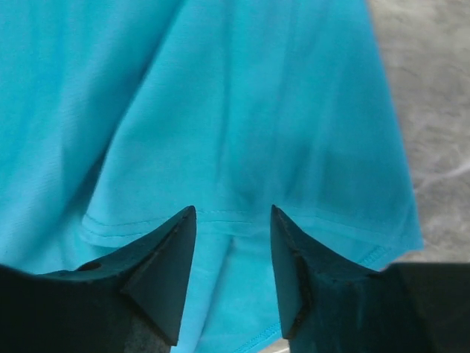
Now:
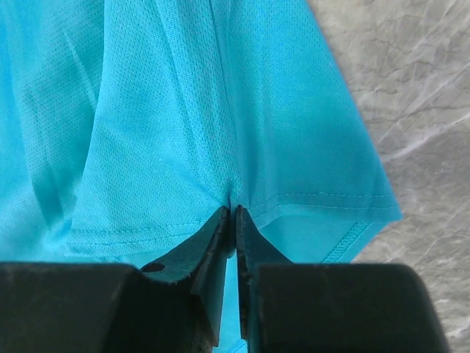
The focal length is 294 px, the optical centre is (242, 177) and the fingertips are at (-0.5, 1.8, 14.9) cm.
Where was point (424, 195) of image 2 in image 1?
[467, 214]
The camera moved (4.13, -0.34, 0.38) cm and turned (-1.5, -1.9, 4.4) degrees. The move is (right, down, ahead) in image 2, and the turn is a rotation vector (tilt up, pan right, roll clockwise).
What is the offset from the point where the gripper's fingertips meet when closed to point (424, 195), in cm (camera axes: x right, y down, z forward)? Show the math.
In image 1: (467, 214)
Lens distortion: small
With the camera's turn undone = (467, 214) rotated by (1.5, 1.9, -4.4) degrees = (484, 189)
Disparity in x = 484 - 424 = 60 px
Pixels from centre = 484 - 242 = 242 px
Depth = (focal length * move right - pixels from centre * move ahead) / disparity = (294 * 4.13 - 242 * 0.38) / 60 = (1214.22 - 91.96) / 60 = 1122.26 / 60 = 18.7 cm
Right of the camera = (x - centre x) * depth / focal length = (424 - 242) * 18.7 / 294 = 11.6 cm
Down from the camera = (y - centre y) * depth / focal length = (195 - 177) * 18.7 / 294 = 1.1 cm
Offset = (right, down, depth) - fingertips = (11.6, 1.1, 18.7) - (-0.5, 1.8, 14.9) = (12.1, -0.7, 3.8) cm
Would the fingertips close on that exact spot? no
